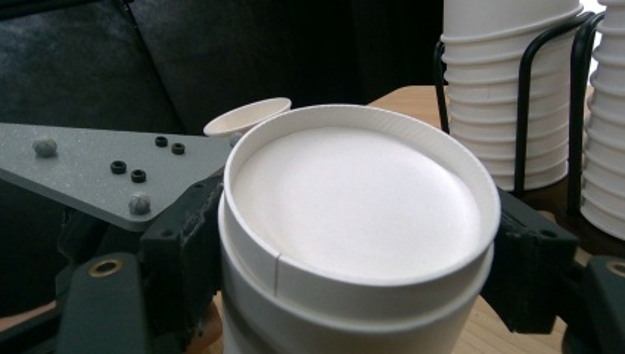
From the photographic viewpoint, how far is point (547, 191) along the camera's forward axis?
242 millimetres

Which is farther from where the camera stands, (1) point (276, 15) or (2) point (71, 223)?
(1) point (276, 15)

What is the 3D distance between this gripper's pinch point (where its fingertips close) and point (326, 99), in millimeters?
1350

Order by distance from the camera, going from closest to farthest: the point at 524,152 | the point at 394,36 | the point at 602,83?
1. the point at 602,83
2. the point at 524,152
3. the point at 394,36

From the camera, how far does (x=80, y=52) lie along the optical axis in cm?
90.0

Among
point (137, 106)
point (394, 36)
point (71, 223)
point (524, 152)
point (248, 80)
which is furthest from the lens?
point (394, 36)

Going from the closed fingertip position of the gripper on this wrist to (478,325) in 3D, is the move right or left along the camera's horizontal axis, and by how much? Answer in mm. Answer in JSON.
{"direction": "right", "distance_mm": 86}

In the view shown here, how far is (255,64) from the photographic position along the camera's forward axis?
1198 millimetres

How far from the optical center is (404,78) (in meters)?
1.549

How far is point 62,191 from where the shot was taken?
9.1 cm

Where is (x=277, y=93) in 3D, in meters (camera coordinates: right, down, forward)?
(-0.135, -0.330, 1.277)

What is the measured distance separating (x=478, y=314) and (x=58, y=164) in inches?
8.37

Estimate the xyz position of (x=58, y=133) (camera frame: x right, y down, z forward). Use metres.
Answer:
(-0.086, -0.015, 0.107)

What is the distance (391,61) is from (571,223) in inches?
55.33

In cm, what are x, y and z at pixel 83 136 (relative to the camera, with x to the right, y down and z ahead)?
(-7.9, -1.4, 11.0)

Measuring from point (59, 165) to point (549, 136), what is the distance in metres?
0.280

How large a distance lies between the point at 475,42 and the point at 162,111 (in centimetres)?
104.9

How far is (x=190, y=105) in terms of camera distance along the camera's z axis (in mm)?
1108

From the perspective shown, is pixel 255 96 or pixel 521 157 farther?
pixel 255 96

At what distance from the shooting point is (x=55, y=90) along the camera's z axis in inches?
35.24

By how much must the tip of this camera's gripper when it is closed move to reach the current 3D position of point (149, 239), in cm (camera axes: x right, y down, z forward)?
(-4.1, 0.6, -4.9)

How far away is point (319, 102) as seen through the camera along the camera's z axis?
4.582 feet

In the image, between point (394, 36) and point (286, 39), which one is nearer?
point (286, 39)

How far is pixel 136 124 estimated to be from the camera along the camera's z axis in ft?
3.371

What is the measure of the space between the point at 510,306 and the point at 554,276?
0.013 meters

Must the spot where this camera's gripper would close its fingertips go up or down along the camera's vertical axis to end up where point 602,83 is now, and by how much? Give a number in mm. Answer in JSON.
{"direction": "up", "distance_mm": 57}

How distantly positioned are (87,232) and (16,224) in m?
1.092
